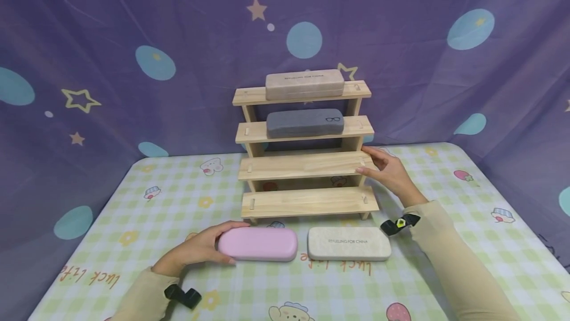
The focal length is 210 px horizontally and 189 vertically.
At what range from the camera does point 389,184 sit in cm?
41.8

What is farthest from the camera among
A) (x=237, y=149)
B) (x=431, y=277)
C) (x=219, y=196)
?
(x=237, y=149)

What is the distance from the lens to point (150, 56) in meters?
0.405

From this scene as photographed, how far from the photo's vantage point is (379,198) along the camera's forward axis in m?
0.527

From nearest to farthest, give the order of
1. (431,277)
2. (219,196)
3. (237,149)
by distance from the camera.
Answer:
(431,277) < (219,196) < (237,149)

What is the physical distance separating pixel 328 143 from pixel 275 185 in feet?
0.704

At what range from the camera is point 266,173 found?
0.453m

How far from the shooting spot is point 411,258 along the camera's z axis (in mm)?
423

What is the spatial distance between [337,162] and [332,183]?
0.120 meters

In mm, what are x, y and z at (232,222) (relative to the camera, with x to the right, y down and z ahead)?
(-123, 146, 449)

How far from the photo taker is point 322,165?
45.9 cm

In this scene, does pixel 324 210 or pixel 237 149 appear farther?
pixel 237 149

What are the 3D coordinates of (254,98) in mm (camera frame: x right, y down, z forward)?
(-79, -150, 465)

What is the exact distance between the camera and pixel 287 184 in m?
0.576

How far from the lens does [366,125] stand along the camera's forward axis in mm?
465

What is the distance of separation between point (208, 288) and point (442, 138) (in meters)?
0.732

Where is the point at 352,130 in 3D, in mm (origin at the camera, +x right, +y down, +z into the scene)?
(132, -72, 453)

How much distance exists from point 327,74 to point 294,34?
0.107 meters

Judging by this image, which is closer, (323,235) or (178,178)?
(323,235)

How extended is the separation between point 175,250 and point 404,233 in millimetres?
459

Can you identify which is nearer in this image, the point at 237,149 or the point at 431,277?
the point at 431,277

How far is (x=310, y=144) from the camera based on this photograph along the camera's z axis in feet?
2.124

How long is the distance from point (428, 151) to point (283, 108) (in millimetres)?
444
